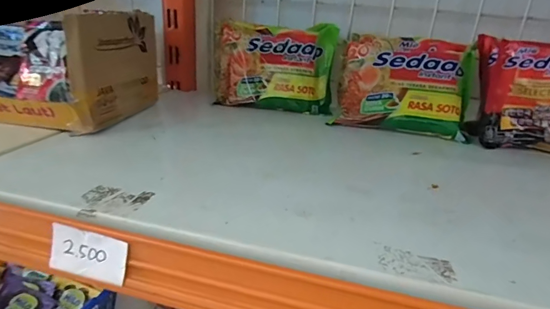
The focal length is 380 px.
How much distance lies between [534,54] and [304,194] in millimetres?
292

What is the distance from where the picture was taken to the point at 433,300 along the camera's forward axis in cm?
18.2

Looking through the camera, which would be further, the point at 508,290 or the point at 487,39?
the point at 487,39

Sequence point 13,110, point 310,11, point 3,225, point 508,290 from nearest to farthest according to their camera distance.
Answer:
point 508,290 → point 3,225 → point 13,110 → point 310,11

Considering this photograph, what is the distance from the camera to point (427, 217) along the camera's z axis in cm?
25.6

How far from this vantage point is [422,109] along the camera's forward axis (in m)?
0.40

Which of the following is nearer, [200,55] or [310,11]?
[310,11]

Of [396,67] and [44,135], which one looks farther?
[396,67]

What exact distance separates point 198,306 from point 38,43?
0.32m

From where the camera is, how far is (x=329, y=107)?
490 millimetres

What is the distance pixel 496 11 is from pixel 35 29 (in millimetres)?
516

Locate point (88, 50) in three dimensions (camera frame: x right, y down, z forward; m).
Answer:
(-0.170, -0.094, 0.343)

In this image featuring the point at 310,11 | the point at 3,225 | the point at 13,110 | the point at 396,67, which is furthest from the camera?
the point at 310,11

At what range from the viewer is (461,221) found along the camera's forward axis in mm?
250

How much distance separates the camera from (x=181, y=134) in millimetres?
376

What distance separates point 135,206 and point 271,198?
91mm

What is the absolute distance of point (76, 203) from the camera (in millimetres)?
243

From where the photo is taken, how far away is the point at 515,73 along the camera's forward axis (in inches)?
15.23

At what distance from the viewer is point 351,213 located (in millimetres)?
251

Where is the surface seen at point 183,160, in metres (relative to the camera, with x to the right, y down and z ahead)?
(-0.077, 0.005, 0.317)

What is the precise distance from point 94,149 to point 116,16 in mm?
142

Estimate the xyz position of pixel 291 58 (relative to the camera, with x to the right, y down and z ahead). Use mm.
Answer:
(21, -119, 465)

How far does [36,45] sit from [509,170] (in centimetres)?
46.4
